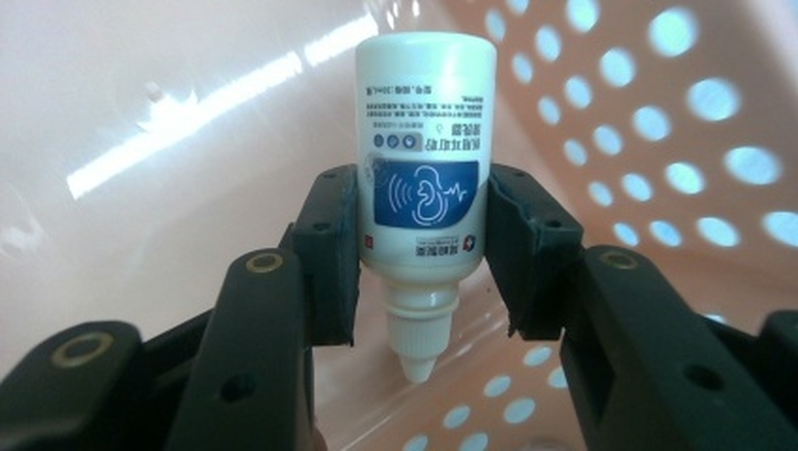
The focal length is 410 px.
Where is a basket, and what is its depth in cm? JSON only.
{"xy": [659, 113], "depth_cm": 9.0}
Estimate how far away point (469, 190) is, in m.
0.096
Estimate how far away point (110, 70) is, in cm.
13.1
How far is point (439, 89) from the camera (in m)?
0.088
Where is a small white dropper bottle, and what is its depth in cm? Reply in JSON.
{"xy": [426, 177], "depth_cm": 9.3}
